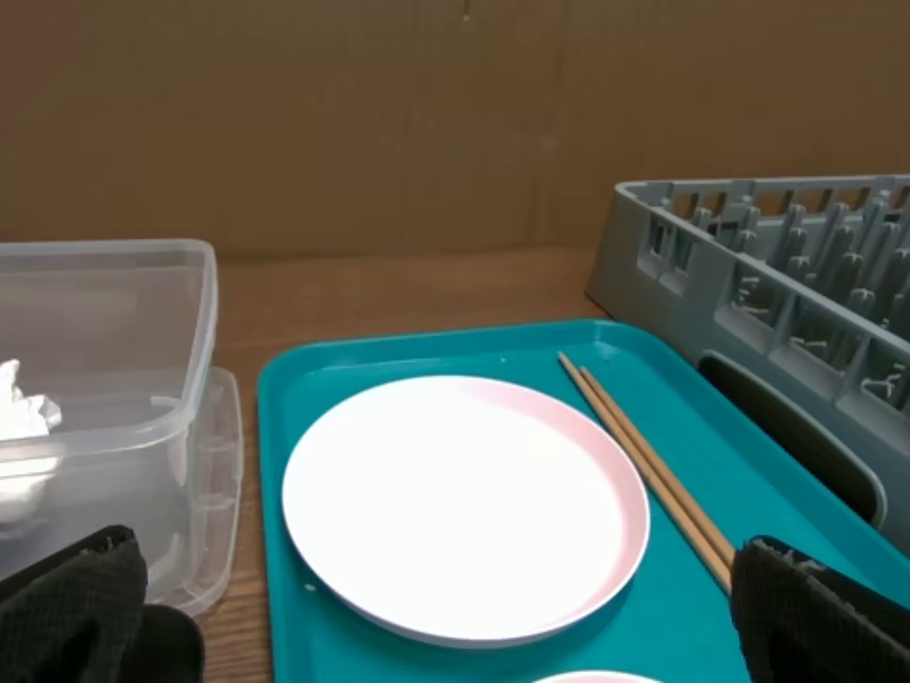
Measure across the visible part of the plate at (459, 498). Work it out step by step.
Actual span ~ 18.2 cm
Edges: (283, 511), (649, 511)
Span in the image = 649 - 283 = 366 px
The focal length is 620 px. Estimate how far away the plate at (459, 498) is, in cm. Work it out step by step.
Depth = focal length * actual span / span in the image = 620 * 18.2 / 366 = 30.8 cm
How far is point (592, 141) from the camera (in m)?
0.628
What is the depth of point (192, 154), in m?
0.535
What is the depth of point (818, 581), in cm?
7.7
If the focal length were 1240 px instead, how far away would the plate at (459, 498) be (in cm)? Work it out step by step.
Depth = focal length * actual span / span in the image = 1240 * 18.2 / 366 = 61.7 cm
